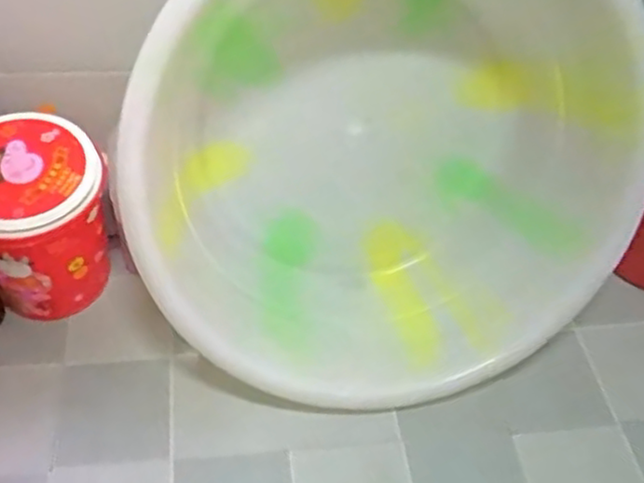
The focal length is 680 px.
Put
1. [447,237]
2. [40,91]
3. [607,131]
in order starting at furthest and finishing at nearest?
[447,237] > [40,91] > [607,131]

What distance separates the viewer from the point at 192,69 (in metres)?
0.89

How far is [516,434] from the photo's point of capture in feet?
3.00

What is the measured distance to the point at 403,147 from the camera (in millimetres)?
1067

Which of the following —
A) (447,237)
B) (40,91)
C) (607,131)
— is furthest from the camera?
(447,237)

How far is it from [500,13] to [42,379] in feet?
2.62

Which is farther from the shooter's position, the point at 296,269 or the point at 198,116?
the point at 296,269

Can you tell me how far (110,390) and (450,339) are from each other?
0.48 m

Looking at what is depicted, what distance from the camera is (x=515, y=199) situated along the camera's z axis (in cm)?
100.4

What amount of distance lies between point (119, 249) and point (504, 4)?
64.5cm

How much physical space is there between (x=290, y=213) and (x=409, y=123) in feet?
0.75

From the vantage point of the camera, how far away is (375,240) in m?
1.07

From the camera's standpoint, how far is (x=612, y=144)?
2.799ft

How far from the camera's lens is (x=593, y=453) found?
2.990ft

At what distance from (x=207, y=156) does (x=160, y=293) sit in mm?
245

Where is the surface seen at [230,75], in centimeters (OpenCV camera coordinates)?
(-12.8, -22.9, 93.2)

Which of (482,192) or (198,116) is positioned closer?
(198,116)

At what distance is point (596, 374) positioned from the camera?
3.232ft

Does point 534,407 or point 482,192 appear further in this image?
point 482,192

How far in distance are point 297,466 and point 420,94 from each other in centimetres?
55.8

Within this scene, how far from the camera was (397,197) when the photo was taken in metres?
1.09

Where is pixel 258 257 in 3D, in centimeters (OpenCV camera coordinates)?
(-9.4, 2.4, 99.0)

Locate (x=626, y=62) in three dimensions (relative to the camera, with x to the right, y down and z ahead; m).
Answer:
(0.342, -0.203, 0.791)
